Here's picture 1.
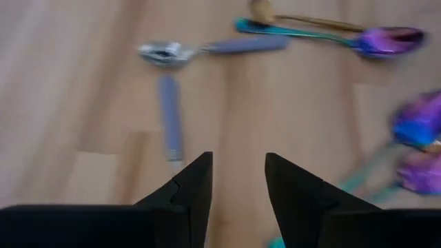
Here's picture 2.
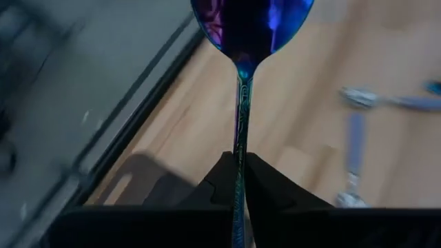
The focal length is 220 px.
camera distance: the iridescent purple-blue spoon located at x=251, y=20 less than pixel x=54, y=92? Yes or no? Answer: Yes
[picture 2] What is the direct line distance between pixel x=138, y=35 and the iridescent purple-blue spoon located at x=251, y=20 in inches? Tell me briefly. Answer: Around 84.2 in, point to point.
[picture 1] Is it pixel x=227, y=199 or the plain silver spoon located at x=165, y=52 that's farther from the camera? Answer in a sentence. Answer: The plain silver spoon located at x=165, y=52 lies farther out.
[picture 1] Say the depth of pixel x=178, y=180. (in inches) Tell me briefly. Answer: Close to 2.9 in.
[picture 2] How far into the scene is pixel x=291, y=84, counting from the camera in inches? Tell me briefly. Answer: 15.0 in, roughly.
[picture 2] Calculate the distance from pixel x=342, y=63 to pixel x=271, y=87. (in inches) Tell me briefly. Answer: 4.9 in
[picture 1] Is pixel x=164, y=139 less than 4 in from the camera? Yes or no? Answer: No
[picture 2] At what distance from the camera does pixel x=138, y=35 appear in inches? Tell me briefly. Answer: Roughly 76.5 in.
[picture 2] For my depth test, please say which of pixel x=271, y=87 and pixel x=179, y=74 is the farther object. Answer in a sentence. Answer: Pixel x=179, y=74, it's more distant.
